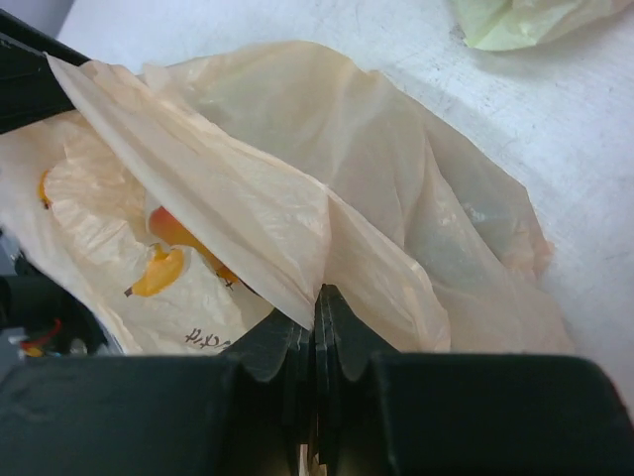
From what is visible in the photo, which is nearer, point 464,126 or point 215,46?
point 464,126

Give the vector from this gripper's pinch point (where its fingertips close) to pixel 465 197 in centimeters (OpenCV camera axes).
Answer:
(10.0, -4.4, 10.3)

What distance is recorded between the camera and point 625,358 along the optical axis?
229 millimetres

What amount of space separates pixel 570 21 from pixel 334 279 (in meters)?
0.20

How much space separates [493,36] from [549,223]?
0.12 metres

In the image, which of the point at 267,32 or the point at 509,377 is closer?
the point at 509,377

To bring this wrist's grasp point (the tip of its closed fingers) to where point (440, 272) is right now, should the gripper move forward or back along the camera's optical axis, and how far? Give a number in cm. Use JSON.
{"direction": "forward", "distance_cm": 8.4}

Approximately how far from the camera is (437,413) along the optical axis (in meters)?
0.03

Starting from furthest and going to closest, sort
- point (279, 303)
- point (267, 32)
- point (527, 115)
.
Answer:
1. point (267, 32)
2. point (527, 115)
3. point (279, 303)

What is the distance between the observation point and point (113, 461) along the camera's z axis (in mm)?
27

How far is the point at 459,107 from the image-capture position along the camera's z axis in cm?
28.3

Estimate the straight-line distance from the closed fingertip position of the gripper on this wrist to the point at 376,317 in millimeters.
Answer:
33

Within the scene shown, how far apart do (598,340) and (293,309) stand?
223 mm

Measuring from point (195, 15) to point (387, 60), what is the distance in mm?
233

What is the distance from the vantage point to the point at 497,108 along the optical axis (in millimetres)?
271

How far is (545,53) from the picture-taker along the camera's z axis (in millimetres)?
259

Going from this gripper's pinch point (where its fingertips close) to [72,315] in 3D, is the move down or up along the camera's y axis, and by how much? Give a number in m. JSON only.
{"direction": "down", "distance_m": 0.077}

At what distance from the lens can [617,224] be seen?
0.770ft

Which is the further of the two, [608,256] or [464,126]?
[464,126]

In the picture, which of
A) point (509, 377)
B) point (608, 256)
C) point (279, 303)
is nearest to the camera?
point (509, 377)

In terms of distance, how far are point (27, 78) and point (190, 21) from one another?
238 millimetres

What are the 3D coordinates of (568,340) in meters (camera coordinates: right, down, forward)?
(0.159, 0.065, 0.242)

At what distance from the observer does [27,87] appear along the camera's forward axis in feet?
0.75

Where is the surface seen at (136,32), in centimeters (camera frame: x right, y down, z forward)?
(-21.2, -24.2, 45.7)

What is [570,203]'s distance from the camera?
0.25m

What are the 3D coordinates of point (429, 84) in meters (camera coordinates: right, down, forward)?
(0.087, -0.115, 0.294)

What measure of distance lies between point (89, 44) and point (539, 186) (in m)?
0.55
